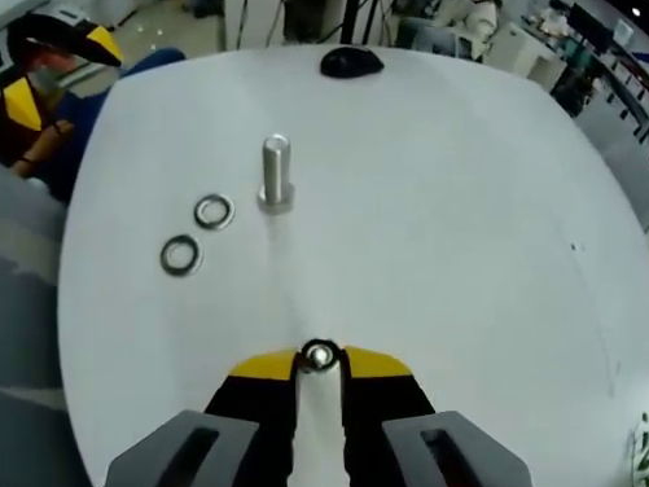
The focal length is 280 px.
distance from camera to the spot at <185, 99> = 290mm
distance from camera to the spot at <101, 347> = 151mm
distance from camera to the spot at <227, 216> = 219mm
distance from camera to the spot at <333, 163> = 263mm
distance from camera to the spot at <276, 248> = 213mm
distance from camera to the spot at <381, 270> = 217mm
